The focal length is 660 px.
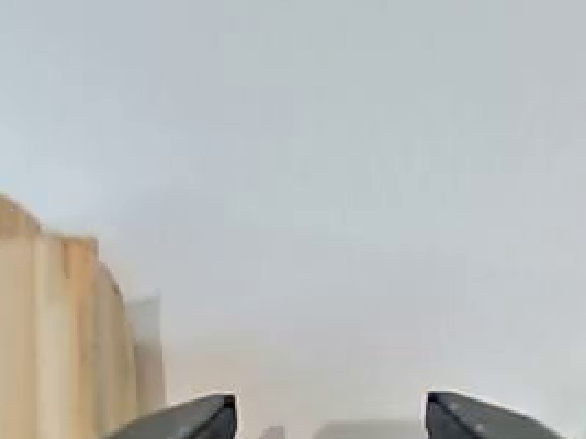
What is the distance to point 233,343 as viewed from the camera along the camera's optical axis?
0.432ft

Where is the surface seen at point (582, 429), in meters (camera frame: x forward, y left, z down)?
(0.104, -0.048, 0.034)

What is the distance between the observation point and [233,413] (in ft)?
0.318

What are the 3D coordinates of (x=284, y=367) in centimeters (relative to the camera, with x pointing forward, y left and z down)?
(12.4, 0.2, 2.8)

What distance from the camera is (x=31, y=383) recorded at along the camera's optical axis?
11.6cm

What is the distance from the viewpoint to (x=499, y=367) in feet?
0.365

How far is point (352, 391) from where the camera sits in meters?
0.116

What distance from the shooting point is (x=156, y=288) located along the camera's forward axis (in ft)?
0.479

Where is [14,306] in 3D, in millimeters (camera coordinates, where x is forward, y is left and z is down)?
(124, 51, 16)

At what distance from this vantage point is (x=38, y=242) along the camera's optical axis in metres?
0.128

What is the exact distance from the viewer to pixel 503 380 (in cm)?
11.0

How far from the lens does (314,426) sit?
115mm
